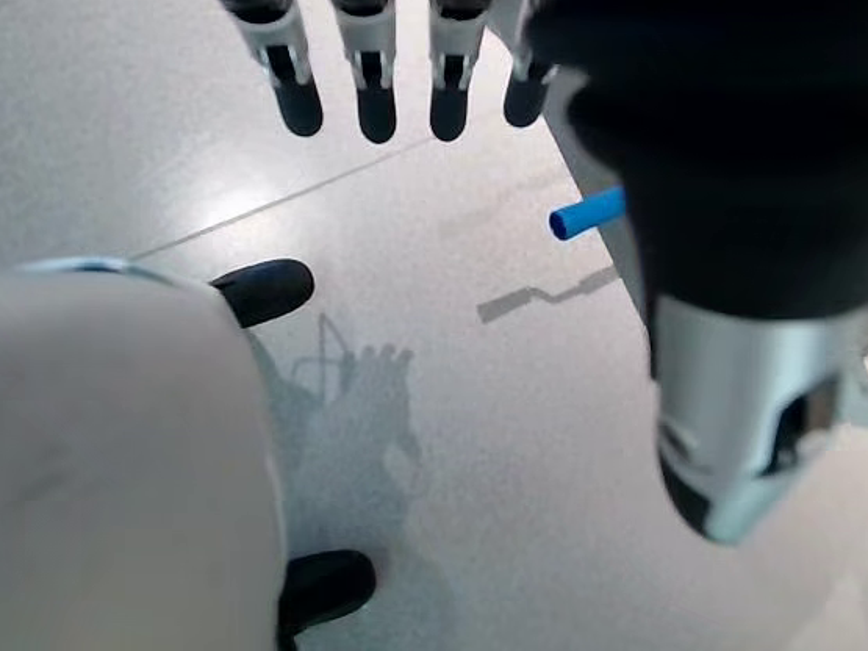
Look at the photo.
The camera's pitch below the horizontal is 77 degrees.
